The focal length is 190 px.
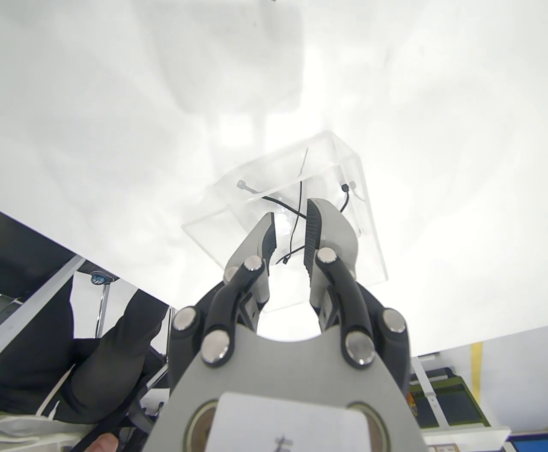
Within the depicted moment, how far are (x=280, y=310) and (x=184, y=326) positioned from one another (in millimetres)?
172

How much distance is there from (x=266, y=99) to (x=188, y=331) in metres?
0.110

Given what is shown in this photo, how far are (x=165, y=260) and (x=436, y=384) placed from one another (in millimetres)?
2985

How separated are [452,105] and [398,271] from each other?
14.2cm

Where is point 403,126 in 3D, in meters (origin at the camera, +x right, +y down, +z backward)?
(0.066, -0.050, -0.111)

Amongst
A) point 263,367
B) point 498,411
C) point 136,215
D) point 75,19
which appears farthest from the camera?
point 498,411

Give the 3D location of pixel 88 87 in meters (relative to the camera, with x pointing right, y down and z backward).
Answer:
(-0.104, -0.064, -0.098)

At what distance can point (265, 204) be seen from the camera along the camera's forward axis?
0.140 m

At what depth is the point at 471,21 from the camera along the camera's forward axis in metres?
0.086

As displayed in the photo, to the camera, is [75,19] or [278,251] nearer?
[75,19]

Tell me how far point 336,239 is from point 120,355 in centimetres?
91.5

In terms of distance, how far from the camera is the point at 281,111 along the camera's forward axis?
0.106 metres

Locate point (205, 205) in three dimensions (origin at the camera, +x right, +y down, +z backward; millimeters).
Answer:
(-62, -4, -140)

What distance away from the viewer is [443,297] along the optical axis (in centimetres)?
21.2

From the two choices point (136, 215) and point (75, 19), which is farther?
point (136, 215)

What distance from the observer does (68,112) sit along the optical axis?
4.12 inches

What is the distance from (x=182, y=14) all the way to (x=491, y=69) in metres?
0.151

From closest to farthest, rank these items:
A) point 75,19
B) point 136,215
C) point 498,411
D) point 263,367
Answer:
1. point 263,367
2. point 75,19
3. point 136,215
4. point 498,411

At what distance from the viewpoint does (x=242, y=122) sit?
10.8 centimetres

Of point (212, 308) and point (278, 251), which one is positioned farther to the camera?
point (278, 251)

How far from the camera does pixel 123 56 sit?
9.2cm

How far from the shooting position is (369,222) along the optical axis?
0.494ft

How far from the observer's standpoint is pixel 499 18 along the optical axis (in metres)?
0.085
